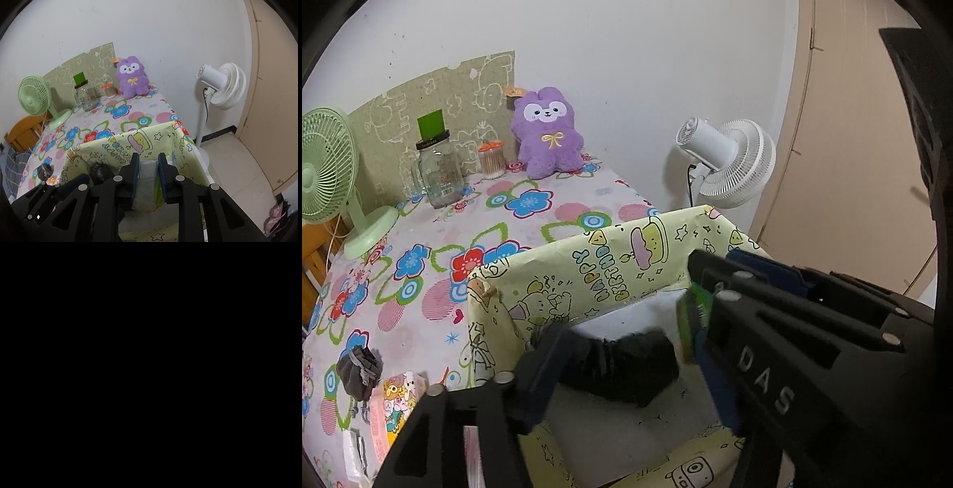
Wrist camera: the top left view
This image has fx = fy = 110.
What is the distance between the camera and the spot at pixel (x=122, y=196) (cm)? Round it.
6 cm
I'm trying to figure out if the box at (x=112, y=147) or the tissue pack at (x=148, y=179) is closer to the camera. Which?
The tissue pack
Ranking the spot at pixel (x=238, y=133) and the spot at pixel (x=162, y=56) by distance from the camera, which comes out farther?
The spot at pixel (x=238, y=133)
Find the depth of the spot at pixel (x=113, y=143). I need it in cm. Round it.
17 cm
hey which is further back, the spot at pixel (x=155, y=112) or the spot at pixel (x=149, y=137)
The spot at pixel (x=155, y=112)
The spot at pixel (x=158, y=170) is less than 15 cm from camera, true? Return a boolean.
True
